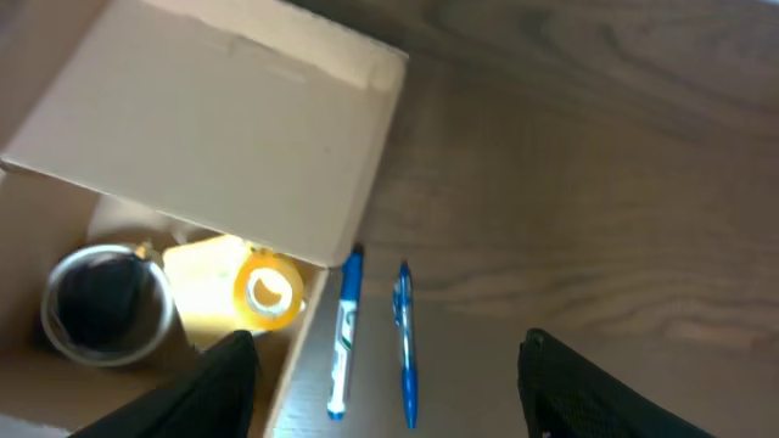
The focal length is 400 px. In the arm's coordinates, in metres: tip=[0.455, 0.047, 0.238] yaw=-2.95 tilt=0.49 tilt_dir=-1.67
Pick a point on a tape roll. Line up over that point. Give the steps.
Tape roll: pixel (269, 281)
Going straight down, the gripper lands at: (344, 269)
Offset right in the picture ≈ -0.057 m
Offset up in the picture ≈ -0.006 m
Picture right, in the arm's axes = (cos(yaw), sin(yaw)) = (cos(-2.95), sin(-2.95)) = (-0.982, -0.190)
Picture up, in the arm's axes = (-sin(yaw), cos(yaw)) = (0.190, -0.982)
Move = offset right × picture right + offset up × picture up = -0.057 × (-0.982, -0.190) + (-0.006) × (0.190, -0.982) = (0.055, 0.017) m
New position = tip + move = (0.455, 0.047) + (0.055, 0.017) = (0.510, 0.064) m
Length of the move = √(0.055² + 0.017²) = 0.058 m
Already lined up (within 0.02 m)? 0.058 ≥ 0.02, so no
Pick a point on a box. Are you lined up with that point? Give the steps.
Box: pixel (207, 119)
Going straight down, the gripper lands at: (344, 269)
Offset right in the picture ≈ -0.089 m
Offset up in the picture ≈ 0.101 m
Picture right, in the arm's axes = (cos(yaw), sin(yaw)) = (cos(-2.95), sin(-2.95)) = (-0.982, -0.190)
Picture up, in the arm's axes = (-sin(yaw), cos(yaw)) = (0.190, -0.982)
Move = offset right × picture right + offset up × picture up = -0.089 × (-0.982, -0.190) + 0.101 × (0.190, -0.982) = (0.107, -0.082) m
New position = tip + move = (0.455, 0.047) + (0.107, -0.082) = (0.562, -0.035) m
Length of the move = √(0.107² + (-0.082)²) = 0.135 m
Lined up (within 0.02 m)? 0.135 ≥ 0.02, so no
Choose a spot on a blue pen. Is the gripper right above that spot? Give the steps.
Blue pen: pixel (402, 297)
Going straight down, the gripper lands at: (344, 269)
Offset right in the picture ≈ 0.050 m
Offset up in the picture ≈ -0.025 m
Picture right, in the arm's axes = (cos(yaw), sin(yaw)) = (cos(-2.95), sin(-2.95)) = (-0.982, -0.190)
Picture up, in the arm's axes = (-sin(yaw), cos(yaw)) = (0.190, -0.982)
Move = offset right × picture right + offset up × picture up = 0.050 × (-0.982, -0.190) + (-0.025) × (0.190, -0.982) = (-0.054, 0.015) m
New position = tip + move = (0.455, 0.047) + (-0.054, 0.015) = (0.401, 0.062) m
Length of the move = √((-0.054)² + 0.015²) = 0.056 m
Lined up (within 0.02 m)? 0.056 ≥ 0.02, so no
